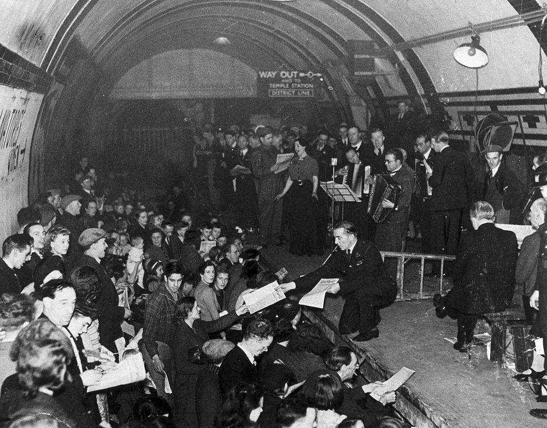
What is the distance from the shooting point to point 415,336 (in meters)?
6.83

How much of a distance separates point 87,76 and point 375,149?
606 cm

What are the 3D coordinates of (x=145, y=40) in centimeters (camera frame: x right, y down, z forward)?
(-356, -481, 1661)

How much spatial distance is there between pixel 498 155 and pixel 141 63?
12310 mm

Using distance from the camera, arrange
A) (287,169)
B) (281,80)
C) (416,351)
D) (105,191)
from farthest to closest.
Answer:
(281,80) > (105,191) > (287,169) > (416,351)

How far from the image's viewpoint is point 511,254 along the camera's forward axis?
6.04 metres

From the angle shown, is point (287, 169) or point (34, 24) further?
point (287, 169)

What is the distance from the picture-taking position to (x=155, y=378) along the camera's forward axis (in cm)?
514

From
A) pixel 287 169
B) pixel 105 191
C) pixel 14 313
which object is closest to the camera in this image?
pixel 14 313

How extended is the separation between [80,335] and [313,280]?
3008mm

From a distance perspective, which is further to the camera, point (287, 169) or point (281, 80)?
point (281, 80)

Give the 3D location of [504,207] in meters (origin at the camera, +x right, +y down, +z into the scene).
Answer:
(3.06, -0.09, 7.95)

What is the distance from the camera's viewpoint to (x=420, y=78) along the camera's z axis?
40.2 feet

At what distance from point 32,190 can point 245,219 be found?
15.4 ft

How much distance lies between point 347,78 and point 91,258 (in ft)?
36.0

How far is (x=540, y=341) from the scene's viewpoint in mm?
5395

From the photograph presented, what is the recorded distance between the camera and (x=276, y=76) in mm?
16844

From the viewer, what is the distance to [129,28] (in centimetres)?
1257

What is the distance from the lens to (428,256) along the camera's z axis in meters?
7.77

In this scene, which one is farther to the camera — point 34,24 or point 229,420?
point 34,24

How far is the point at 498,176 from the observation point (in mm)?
7941

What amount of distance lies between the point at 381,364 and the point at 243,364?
2.16 meters

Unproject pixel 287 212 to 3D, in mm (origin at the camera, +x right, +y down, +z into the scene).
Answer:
(257, -19, 10875)
